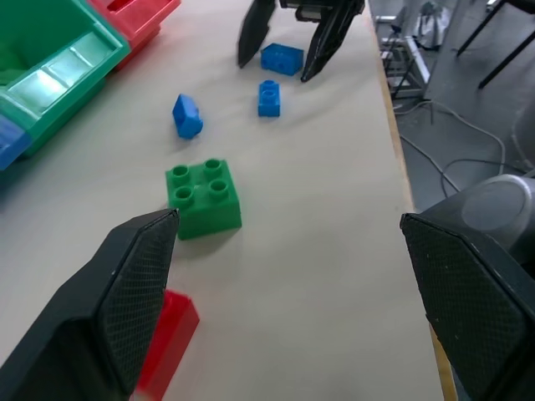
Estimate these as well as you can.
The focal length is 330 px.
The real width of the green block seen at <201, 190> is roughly 3.2 cm.
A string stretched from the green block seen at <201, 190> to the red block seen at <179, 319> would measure 6.8 cm.
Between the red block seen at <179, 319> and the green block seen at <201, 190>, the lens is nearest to the red block.
